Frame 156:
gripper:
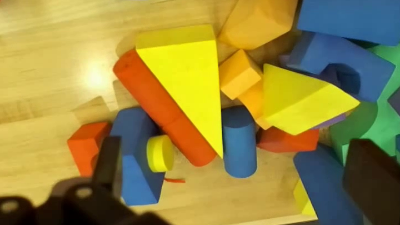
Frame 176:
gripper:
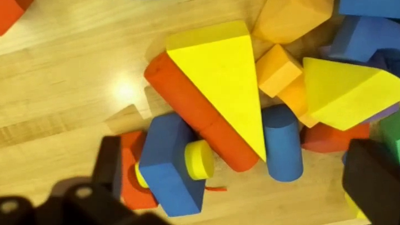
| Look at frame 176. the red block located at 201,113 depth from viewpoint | 39.7 centimeters |
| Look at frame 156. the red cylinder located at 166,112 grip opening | 3.1 centimeters |
